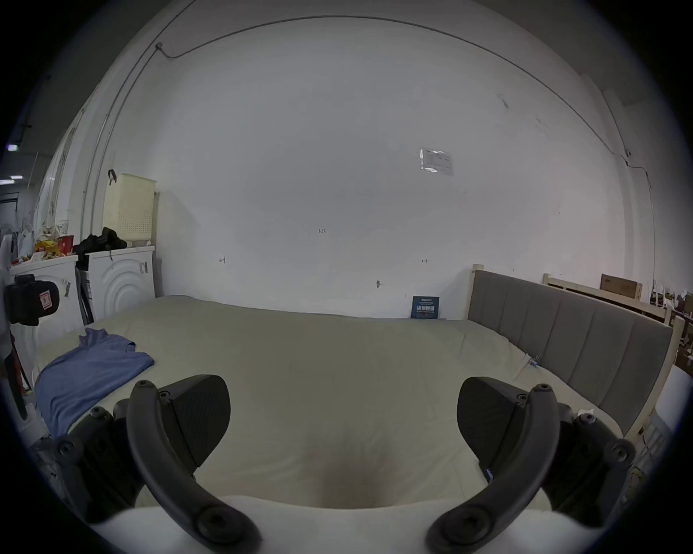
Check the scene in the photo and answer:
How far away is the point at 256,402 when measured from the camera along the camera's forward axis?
0.405 meters

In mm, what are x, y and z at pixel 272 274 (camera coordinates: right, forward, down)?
(-438, 1158, -17)

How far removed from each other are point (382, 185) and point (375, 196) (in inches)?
3.33

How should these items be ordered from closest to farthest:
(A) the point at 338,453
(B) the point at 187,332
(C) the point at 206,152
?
(A) the point at 338,453 → (B) the point at 187,332 → (C) the point at 206,152

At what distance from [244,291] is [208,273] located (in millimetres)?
303

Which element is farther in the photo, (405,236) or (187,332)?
(405,236)

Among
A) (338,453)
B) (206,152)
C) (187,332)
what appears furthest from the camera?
(206,152)

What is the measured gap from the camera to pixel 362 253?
1145mm

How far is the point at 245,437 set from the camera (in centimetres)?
29.8

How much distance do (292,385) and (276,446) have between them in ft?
0.662

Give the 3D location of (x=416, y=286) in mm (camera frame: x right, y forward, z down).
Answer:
(412, 1171, 51)

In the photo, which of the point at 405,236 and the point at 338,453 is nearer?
the point at 338,453

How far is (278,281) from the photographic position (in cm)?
116.4

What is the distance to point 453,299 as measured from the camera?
1180 mm

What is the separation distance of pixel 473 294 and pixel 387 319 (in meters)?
0.542

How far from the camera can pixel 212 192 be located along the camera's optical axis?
107.9 cm

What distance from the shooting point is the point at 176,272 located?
1159 millimetres

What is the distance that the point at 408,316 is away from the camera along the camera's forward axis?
1193 millimetres

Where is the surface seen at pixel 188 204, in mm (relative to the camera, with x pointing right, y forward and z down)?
(-1100, 1087, -508)

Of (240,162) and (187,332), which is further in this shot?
(240,162)

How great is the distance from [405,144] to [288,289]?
113.1cm

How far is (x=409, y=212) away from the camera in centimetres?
111.1

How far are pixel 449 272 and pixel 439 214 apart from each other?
357 millimetres
